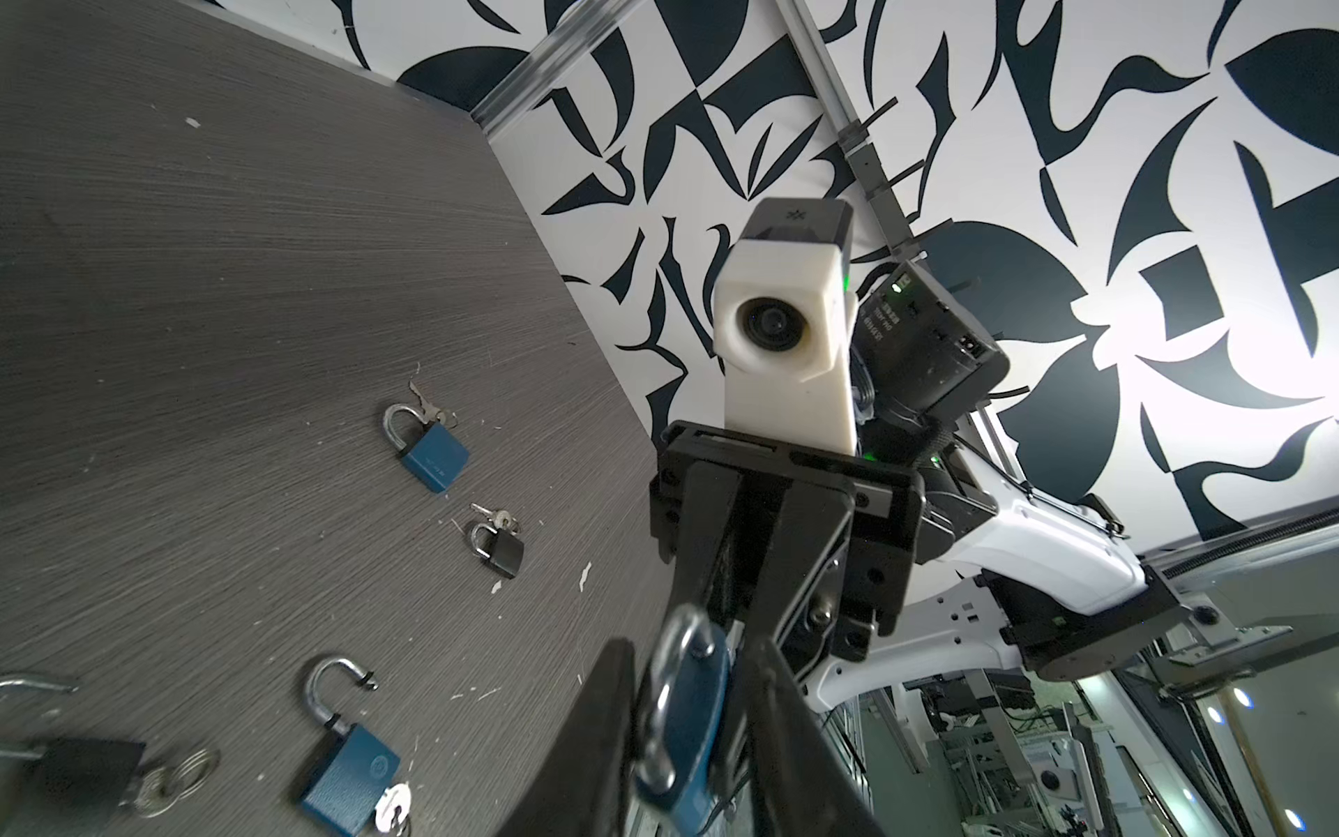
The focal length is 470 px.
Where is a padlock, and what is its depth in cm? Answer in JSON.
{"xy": [434, 460], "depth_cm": 37.1}
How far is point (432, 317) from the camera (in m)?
0.453
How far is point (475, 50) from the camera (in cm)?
62.1
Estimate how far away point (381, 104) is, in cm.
51.9
